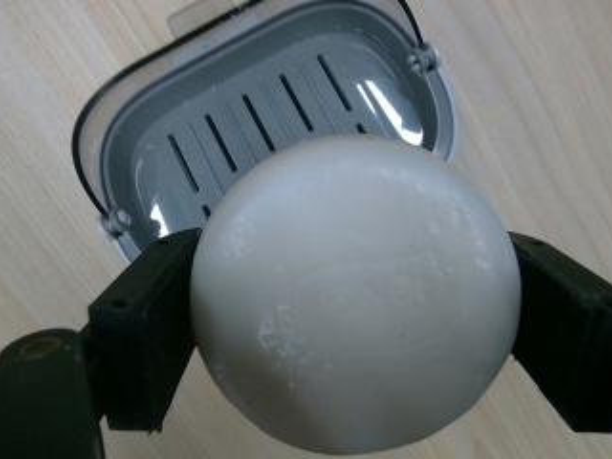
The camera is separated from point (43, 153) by one hundred eighty-five millimetres.
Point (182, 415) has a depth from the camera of two hundred eleven millimetres.
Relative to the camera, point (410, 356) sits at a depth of seventy-four millimetres.
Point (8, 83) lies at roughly one hundred seventy-nine millimetres from the camera.
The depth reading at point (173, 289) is seventy-seven millimetres.
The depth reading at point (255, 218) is seventy-four millimetres.
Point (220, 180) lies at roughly one hundred eighty-seven millimetres from the camera.
